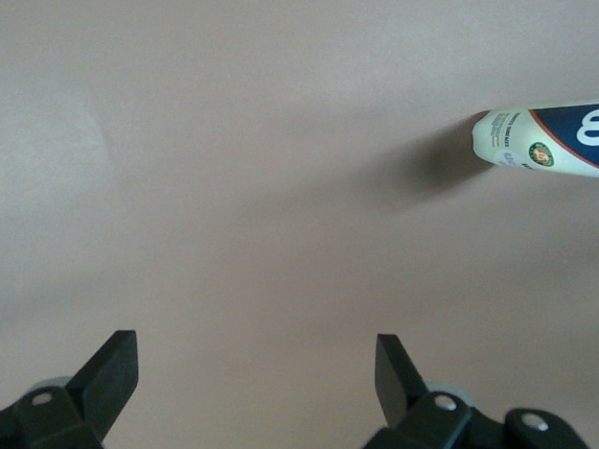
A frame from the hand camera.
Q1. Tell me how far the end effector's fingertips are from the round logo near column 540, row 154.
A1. 38.5 centimetres.

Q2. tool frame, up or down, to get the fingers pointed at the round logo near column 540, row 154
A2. Up.

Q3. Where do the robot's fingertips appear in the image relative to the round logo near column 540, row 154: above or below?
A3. Below.

